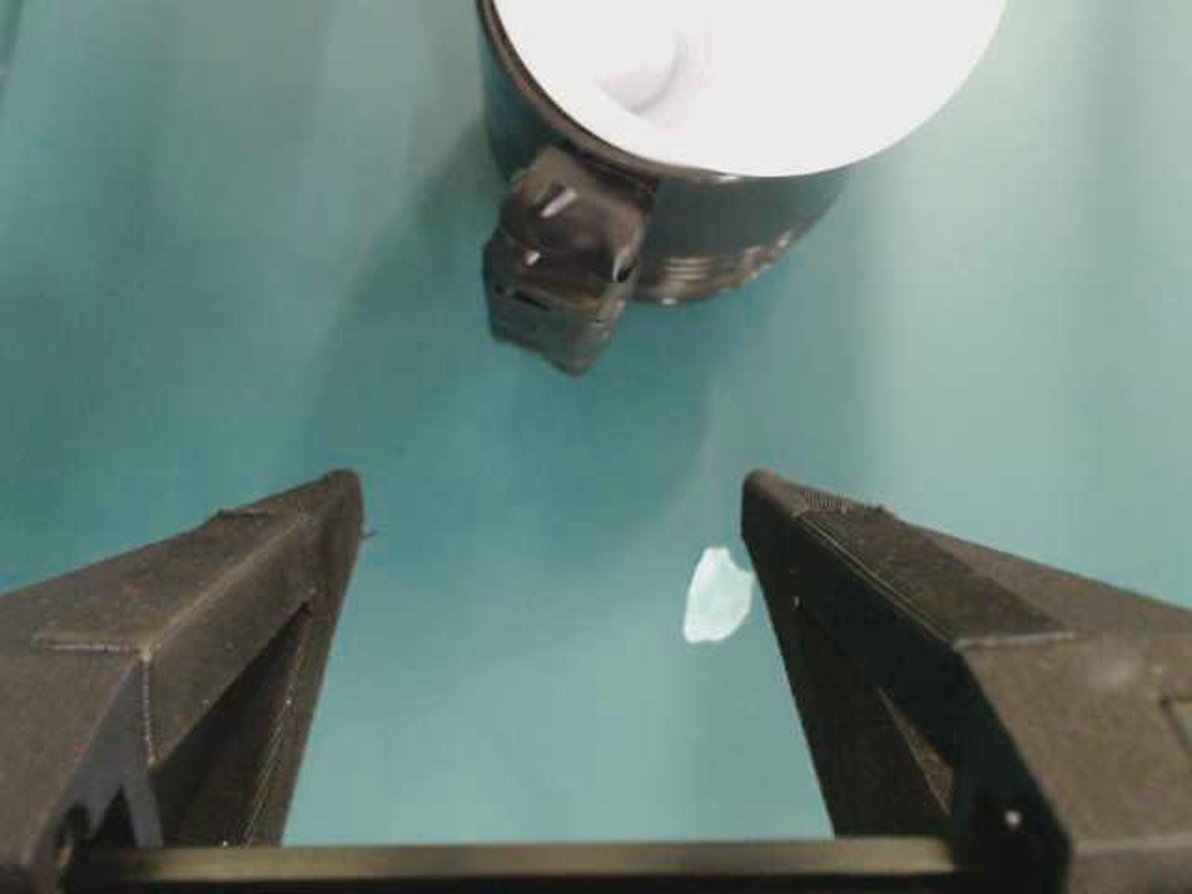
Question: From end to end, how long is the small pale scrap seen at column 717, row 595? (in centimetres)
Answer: 1.9

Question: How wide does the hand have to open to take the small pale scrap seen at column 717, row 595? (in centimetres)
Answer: 1.2

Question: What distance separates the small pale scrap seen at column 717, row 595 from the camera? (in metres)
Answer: 0.232

